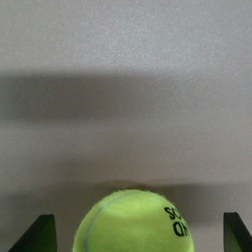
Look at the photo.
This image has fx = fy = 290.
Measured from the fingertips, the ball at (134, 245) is 0.026 m away.
